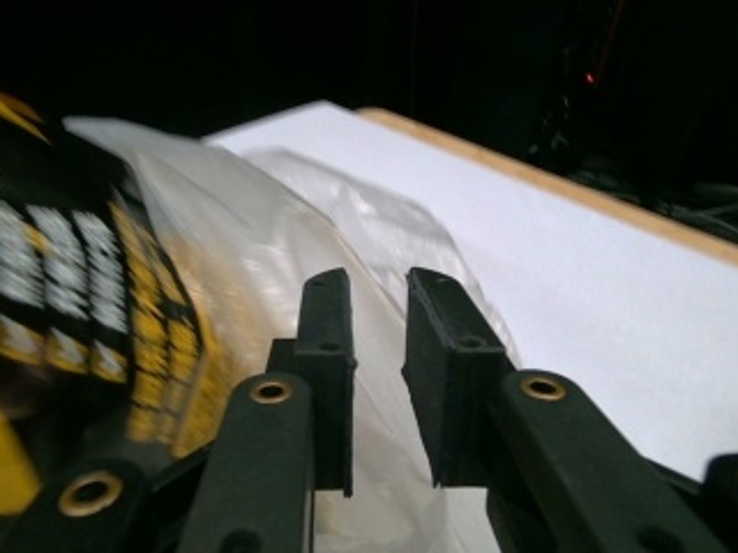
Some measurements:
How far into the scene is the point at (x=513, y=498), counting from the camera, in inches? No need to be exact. 3in
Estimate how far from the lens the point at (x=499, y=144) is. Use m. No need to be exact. 1.54m
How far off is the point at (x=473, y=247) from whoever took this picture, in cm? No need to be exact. 33cm
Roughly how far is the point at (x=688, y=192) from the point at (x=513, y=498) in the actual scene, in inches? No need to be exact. 81in
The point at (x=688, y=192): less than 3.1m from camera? Yes
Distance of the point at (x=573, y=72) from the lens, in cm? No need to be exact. 172cm
